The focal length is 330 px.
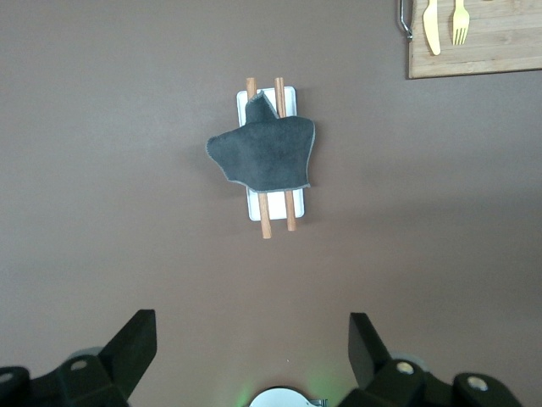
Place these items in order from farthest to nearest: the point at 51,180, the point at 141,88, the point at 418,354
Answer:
the point at 418,354 → the point at 51,180 → the point at 141,88

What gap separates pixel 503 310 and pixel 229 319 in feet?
1.844

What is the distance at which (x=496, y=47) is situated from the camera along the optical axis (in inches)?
22.00

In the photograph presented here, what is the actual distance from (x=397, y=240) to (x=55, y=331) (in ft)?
2.439

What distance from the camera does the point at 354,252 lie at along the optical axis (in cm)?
64.9

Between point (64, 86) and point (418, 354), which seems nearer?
point (64, 86)

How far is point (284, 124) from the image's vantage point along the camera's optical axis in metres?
0.492

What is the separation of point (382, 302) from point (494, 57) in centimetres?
49.2

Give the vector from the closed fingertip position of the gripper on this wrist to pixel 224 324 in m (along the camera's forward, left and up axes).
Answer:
(0.524, 0.092, -0.184)

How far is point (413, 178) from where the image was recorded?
61.7 cm

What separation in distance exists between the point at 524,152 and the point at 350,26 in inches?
15.54

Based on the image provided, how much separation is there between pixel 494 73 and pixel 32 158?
86.7 cm

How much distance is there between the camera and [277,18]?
1.860ft

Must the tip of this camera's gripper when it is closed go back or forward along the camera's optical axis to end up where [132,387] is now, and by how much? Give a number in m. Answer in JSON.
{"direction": "back", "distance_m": 0.038}

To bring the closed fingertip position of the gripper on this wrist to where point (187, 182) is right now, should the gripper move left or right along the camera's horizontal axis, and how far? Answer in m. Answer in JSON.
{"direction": "left", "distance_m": 0.155}

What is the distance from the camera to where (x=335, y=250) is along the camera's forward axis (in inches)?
25.56

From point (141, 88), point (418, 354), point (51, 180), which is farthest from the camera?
point (418, 354)

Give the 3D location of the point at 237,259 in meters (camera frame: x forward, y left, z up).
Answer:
(0.658, 0.072, -0.105)

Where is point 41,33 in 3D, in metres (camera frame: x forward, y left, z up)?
(0.581, 0.413, 0.309)

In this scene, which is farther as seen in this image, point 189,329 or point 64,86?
point 189,329

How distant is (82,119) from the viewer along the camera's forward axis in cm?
60.9

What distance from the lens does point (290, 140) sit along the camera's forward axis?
501mm

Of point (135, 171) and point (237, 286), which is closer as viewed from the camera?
point (135, 171)

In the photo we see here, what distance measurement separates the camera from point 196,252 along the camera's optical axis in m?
0.657

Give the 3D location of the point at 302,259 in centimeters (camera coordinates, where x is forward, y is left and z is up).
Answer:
(65.5, -5.8, -10.5)

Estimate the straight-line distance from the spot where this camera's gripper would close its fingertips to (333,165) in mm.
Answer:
489

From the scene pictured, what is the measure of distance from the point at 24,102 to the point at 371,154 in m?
0.654
